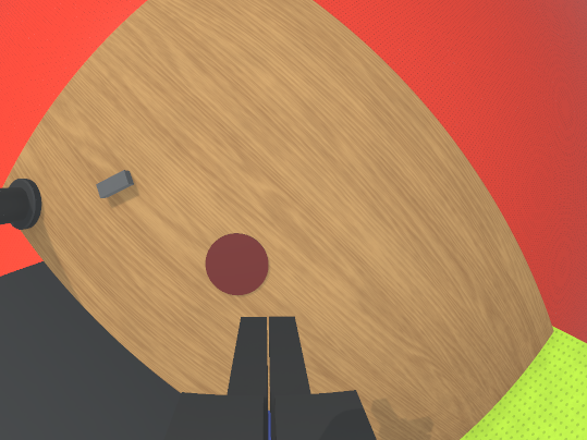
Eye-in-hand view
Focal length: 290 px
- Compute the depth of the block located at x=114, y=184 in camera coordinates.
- ~36 centimeters.
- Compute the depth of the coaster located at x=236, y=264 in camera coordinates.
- ~41 centimeters.
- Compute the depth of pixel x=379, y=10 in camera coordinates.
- ~105 centimeters.
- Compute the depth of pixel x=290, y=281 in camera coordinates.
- ~42 centimeters.
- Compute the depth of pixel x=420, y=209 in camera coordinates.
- ~43 centimeters.
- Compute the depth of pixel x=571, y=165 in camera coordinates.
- ~125 centimeters.
